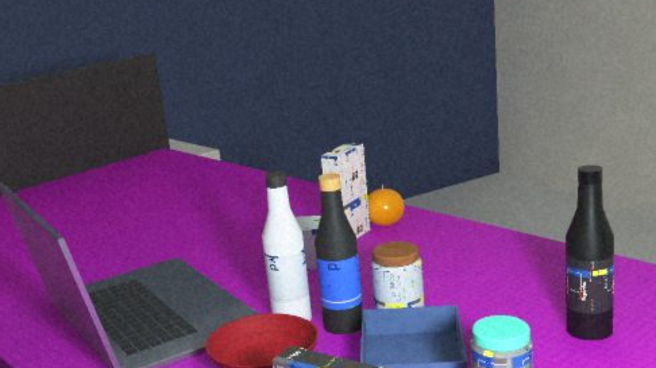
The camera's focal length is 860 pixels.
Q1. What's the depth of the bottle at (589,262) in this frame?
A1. 1.14 metres

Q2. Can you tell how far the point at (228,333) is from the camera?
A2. 1.21 metres

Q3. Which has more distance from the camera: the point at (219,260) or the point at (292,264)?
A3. The point at (219,260)

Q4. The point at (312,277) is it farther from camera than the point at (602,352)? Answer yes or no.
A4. Yes

